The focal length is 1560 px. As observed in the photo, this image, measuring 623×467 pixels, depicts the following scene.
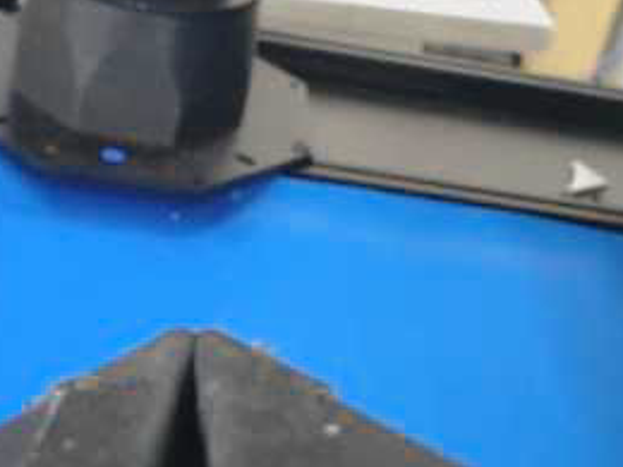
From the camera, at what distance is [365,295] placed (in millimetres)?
728

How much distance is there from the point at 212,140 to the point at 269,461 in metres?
0.691

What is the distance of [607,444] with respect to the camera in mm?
674

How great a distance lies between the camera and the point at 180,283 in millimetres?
705

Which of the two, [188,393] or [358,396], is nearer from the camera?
[188,393]

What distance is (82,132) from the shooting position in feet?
2.548

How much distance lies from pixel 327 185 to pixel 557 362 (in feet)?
0.525

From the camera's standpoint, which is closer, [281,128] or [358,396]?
[358,396]

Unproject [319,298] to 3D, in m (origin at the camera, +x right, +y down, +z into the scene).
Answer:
(0.004, 0.030, 0.719)

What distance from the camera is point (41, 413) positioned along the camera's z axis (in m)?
0.122

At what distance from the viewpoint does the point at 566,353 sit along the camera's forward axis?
28.54 inches

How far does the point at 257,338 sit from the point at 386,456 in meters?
0.573

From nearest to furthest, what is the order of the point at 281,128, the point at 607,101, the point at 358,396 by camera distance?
the point at 358,396 < the point at 281,128 < the point at 607,101

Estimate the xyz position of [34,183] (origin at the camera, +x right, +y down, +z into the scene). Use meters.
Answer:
(-0.134, -0.025, 0.749)

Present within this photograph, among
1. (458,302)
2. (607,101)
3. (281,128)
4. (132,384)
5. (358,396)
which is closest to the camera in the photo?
(132,384)

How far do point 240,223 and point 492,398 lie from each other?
156 mm

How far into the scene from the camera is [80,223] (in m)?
0.729

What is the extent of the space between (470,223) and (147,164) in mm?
169

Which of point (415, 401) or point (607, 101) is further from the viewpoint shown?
point (607, 101)

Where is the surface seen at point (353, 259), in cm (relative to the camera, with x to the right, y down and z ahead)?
(2.0, 1.3, 75.2)

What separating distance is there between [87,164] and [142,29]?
7.0 cm

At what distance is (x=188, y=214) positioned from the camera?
2.476ft

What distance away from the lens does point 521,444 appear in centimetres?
66.0
